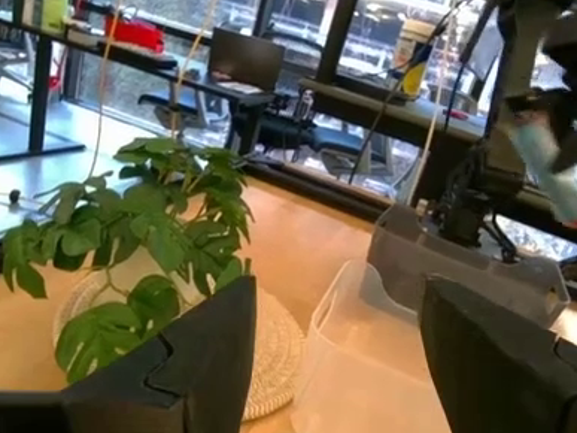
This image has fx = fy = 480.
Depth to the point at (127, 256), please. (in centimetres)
The point at (127, 256) sits about 29.7 centimetres away.
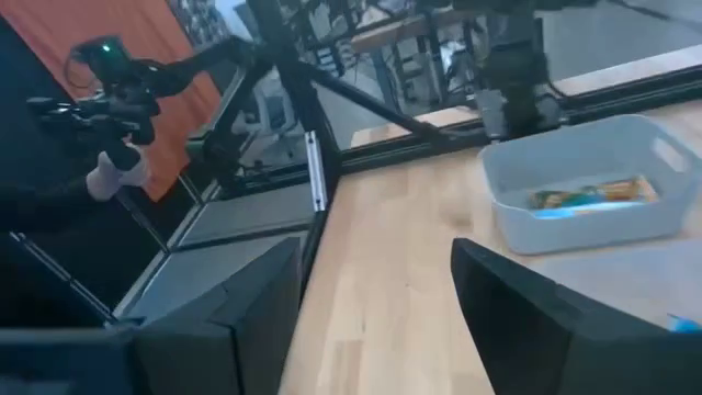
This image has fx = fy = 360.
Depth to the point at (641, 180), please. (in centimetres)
The point at (641, 180) sits about 42.8 centimetres away.
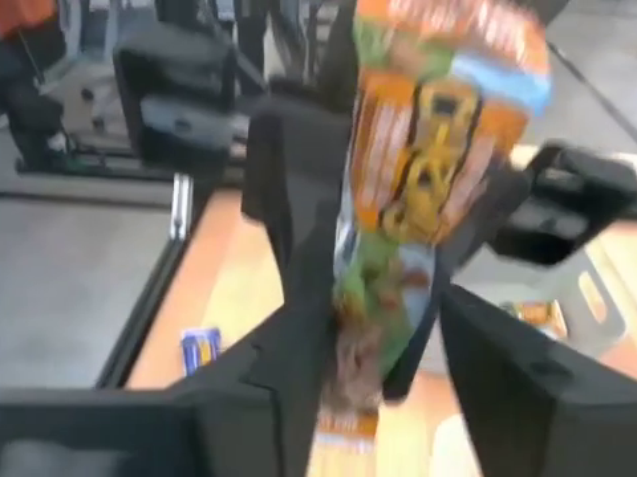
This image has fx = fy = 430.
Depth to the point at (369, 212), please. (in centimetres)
The point at (369, 212) sits about 9.2 centimetres away.
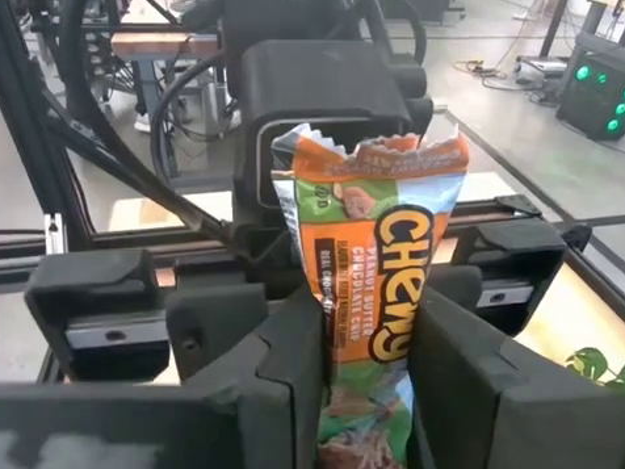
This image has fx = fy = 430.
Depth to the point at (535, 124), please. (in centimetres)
The point at (535, 124) sits about 333.2 centimetres away.
